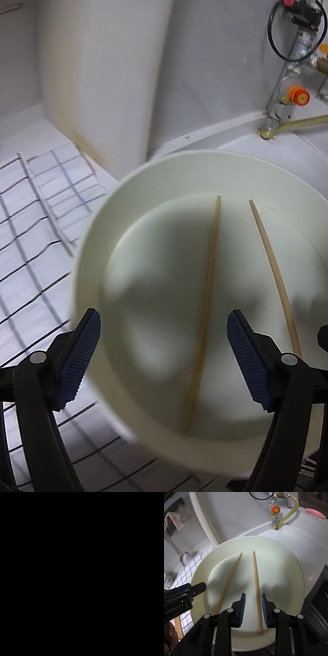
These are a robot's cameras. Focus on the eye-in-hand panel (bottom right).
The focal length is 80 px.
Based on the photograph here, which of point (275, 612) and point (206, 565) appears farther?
point (206, 565)

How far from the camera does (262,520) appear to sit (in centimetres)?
31.3

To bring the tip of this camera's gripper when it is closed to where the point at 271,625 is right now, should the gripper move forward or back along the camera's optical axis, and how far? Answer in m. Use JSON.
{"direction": "back", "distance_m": 0.065}

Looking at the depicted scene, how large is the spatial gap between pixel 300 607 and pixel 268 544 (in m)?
0.18

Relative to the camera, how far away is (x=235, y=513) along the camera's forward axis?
0.23m

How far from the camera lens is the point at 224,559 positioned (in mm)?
273

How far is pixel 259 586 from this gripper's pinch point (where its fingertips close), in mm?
66

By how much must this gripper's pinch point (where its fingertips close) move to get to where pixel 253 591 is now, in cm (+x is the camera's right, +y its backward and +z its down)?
(0.5, -6.1, 0.1)

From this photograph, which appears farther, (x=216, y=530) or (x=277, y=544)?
(x=216, y=530)

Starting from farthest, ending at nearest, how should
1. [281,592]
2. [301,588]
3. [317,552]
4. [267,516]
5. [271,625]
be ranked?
1. [267,516]
2. [317,552]
3. [281,592]
4. [301,588]
5. [271,625]

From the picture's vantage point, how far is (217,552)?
249 mm

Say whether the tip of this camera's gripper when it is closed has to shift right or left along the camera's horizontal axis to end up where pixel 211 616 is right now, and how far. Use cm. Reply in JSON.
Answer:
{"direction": "left", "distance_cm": 5.1}

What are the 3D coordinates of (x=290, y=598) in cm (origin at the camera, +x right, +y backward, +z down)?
(10.2, -15.0, 5.5)

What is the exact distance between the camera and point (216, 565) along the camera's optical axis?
0.27 m

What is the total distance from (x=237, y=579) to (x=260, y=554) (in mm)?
107

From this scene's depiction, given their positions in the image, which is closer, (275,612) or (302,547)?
(275,612)

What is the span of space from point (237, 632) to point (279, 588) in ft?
0.49

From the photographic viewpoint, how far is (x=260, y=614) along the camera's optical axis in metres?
0.15

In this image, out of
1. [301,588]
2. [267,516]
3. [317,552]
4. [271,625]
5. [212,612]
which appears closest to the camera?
[271,625]

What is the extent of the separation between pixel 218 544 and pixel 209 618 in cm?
26.7

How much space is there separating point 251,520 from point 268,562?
0.738ft

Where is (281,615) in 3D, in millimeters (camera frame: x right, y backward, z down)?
(36, -65, 42)

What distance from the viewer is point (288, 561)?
166 millimetres

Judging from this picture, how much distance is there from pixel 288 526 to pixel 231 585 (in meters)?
0.38

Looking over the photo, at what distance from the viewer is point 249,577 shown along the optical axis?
0.21 meters

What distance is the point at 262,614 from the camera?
0.495 feet

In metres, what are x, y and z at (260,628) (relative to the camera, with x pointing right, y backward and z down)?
(0.029, -0.134, 0.116)
